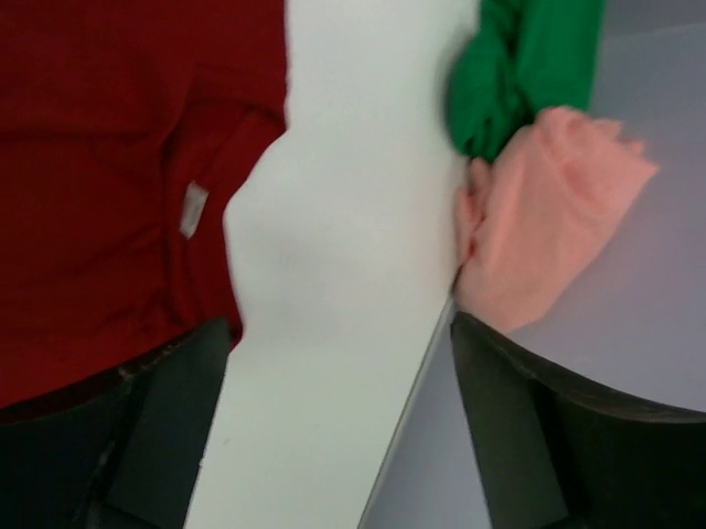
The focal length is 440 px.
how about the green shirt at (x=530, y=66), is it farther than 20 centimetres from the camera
yep
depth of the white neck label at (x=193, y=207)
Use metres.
0.245 metres
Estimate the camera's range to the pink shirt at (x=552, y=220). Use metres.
0.360 metres
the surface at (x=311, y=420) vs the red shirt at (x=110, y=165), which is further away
the surface at (x=311, y=420)
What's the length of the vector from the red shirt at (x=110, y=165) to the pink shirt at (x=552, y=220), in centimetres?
32.0 centimetres
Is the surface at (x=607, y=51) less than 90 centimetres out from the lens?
yep
